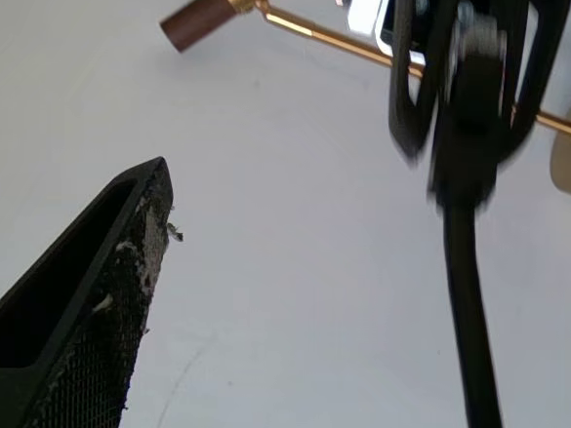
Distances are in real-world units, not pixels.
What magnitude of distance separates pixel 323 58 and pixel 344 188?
0.15 metres

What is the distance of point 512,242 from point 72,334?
571 millimetres

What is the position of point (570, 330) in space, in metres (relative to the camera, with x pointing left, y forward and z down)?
(-0.268, 0.573, 0.109)

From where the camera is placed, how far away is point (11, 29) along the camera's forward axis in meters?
0.60

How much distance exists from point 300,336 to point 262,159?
0.558ft

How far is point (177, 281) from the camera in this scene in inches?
20.92

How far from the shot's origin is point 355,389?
51.5cm

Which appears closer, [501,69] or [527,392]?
[501,69]

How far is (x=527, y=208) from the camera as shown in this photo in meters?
0.62

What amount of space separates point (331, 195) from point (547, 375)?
10.04 inches

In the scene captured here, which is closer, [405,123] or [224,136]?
[405,123]

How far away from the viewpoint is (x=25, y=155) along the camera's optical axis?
0.56 metres

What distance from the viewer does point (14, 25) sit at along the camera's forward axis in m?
0.60

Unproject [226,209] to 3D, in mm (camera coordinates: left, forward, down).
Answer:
(49, 568, -5)

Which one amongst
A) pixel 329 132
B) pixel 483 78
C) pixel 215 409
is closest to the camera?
pixel 483 78

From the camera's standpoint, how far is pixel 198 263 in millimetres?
540

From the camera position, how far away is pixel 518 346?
55.6 centimetres

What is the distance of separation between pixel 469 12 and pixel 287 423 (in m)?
0.42

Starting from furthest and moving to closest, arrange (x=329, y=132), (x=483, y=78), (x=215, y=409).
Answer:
1. (x=329, y=132)
2. (x=215, y=409)
3. (x=483, y=78)

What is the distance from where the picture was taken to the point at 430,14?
0.459 feet

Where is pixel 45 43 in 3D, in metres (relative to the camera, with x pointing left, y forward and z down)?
(0.215, 0.603, -0.155)

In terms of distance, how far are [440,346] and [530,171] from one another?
222 millimetres

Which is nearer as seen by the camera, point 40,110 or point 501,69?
point 501,69
